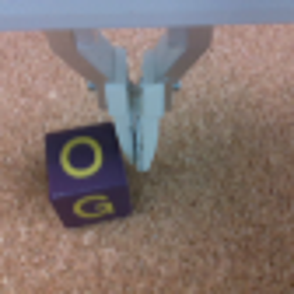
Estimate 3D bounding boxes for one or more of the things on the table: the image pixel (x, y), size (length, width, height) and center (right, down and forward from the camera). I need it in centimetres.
purple letter cube: [85, 169], [3.7, 3.4, 3.4], [-2.8, 1.5, 18.3] cm

